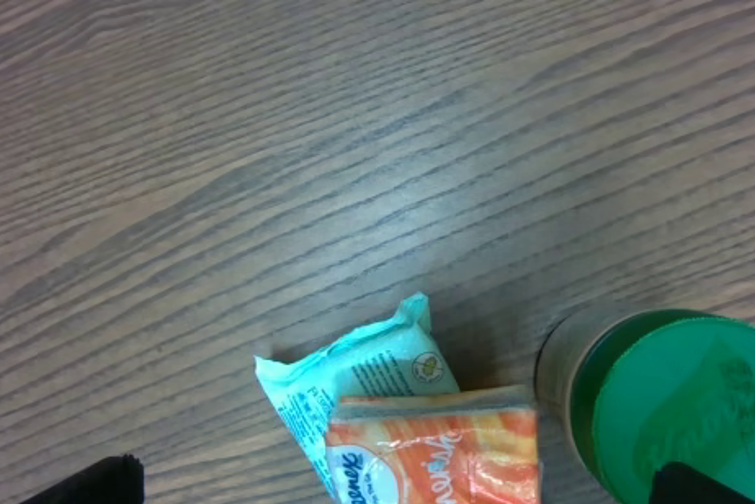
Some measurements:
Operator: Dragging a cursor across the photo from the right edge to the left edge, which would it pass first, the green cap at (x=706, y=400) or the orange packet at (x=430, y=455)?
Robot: The green cap
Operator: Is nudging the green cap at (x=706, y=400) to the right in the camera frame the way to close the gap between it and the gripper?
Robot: No
